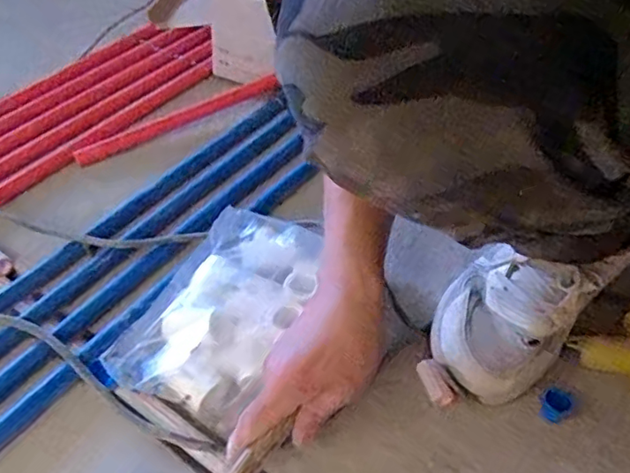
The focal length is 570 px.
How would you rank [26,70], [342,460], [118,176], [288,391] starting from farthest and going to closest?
1. [26,70]
2. [118,176]
3. [342,460]
4. [288,391]

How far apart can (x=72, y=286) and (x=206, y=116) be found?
12.04 inches

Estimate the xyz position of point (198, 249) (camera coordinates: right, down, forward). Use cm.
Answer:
(-12.2, 1.3, 58.9)

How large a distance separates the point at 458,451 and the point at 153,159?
0.50m

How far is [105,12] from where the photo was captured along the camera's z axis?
50.64 inches

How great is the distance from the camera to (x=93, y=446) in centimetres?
47.7

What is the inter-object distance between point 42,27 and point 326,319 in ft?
3.54

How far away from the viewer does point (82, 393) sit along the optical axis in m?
0.52

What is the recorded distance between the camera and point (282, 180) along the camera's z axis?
686mm

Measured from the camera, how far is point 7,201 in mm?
675

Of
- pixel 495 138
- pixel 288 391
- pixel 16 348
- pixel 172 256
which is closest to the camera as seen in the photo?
pixel 495 138

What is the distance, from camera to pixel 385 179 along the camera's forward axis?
22.8 centimetres

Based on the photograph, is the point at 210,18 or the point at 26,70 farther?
the point at 26,70

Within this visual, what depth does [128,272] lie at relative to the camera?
597 millimetres

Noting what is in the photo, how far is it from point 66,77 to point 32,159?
18.2 cm

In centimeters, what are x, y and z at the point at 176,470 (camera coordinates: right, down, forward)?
(-11.4, 19.2, 46.5)

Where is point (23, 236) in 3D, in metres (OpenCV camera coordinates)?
(-0.319, 0.000, 0.619)

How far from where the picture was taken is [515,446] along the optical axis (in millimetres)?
482

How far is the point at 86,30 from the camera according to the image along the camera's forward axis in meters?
1.26

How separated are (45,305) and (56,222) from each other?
111 mm

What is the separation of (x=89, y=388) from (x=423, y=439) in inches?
11.80

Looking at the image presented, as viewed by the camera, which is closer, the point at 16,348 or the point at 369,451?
the point at 369,451

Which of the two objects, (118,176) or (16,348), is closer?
(16,348)
